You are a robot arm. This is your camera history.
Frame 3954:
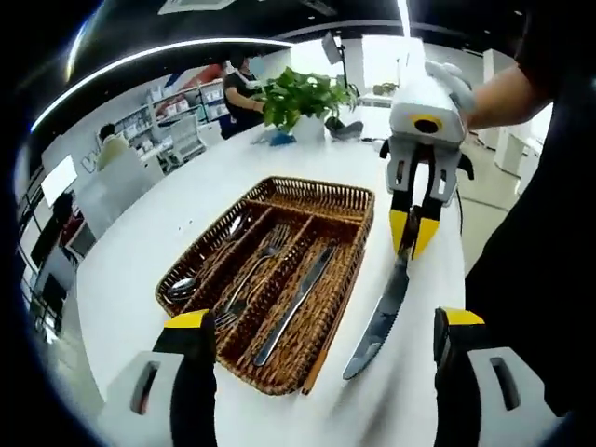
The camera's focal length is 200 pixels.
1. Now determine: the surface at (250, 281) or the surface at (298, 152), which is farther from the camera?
the surface at (298, 152)
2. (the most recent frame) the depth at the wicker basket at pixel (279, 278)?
10.3 in
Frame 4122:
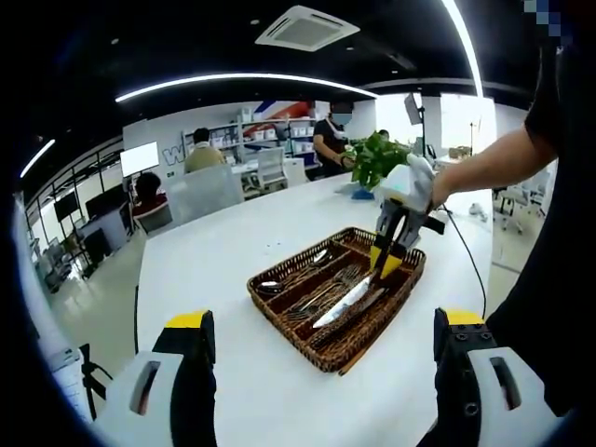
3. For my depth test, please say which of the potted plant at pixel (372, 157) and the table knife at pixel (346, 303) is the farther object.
the potted plant
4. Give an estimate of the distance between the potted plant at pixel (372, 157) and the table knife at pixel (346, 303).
26.6 in
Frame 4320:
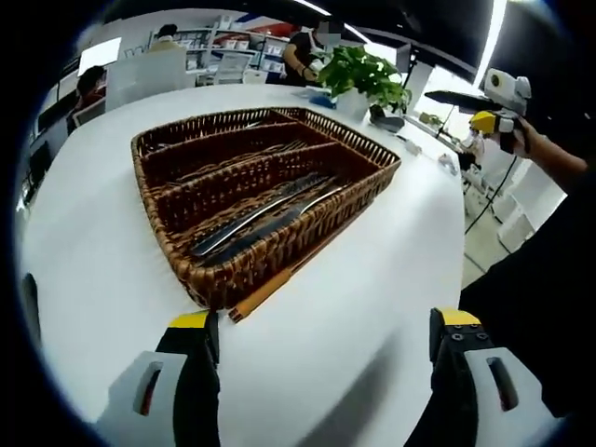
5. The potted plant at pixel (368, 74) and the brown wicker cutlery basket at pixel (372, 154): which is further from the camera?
the potted plant
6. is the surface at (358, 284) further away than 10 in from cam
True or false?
false
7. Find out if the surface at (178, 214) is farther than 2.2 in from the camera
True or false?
true
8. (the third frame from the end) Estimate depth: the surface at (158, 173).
79.2 in
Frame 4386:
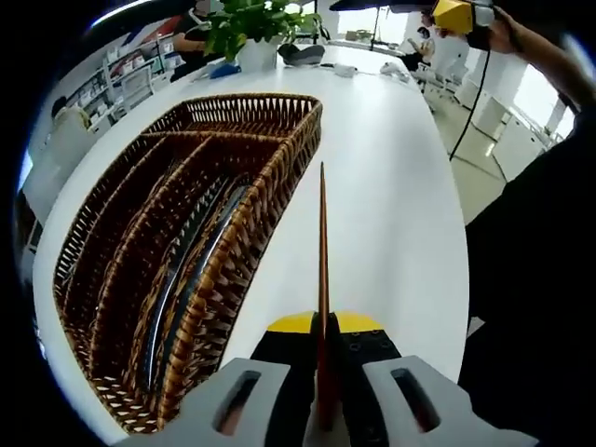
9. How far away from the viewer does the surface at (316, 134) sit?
7.8 in
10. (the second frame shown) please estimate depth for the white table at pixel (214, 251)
23.9 in
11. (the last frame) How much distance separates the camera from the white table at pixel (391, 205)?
6.9 in
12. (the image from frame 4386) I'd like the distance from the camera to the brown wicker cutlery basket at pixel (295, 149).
6.0 in
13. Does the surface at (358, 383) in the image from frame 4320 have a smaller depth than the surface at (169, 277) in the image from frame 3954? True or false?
true
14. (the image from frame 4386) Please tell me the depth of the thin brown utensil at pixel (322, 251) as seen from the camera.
5.8 in
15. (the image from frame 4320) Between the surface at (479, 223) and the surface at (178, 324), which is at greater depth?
the surface at (479, 223)
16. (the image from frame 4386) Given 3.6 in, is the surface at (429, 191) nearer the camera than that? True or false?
false
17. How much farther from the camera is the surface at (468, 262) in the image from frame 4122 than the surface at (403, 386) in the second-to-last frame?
12.9 in
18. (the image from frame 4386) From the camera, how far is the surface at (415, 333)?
4.6 in
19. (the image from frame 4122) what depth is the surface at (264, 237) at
26.9 in
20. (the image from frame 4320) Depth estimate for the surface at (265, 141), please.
10.7 in
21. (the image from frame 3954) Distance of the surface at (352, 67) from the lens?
149.4 in
